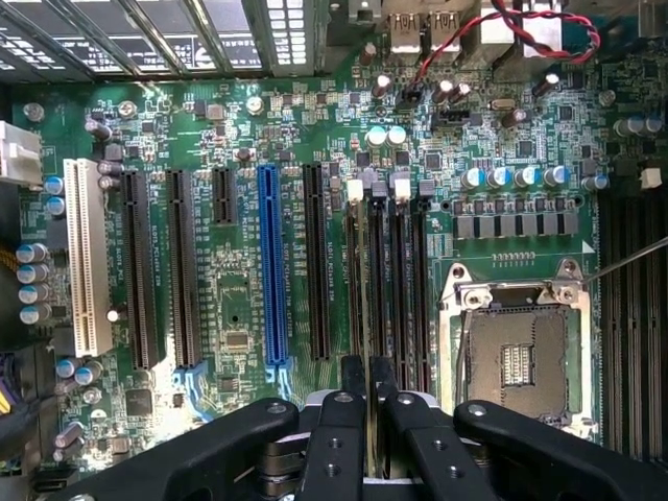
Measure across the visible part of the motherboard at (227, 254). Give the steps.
Actual size ≈ 27.4 cm
Endpoints: (20, 267), (598, 231)
Size in the image = √((598 - 20)² + (267 - 231)²) = 579 px
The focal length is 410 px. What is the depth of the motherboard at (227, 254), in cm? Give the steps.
Distance from the camera = focal length · actual size / size in the image = 410 · 27.4 / 579 = 19.4 cm
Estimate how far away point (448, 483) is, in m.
0.072
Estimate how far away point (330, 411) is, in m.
0.105
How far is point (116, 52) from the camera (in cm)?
16.6
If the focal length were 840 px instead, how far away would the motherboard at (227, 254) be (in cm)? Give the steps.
Distance from the camera = focal length · actual size / size in the image = 840 · 27.4 / 579 = 39.8 cm
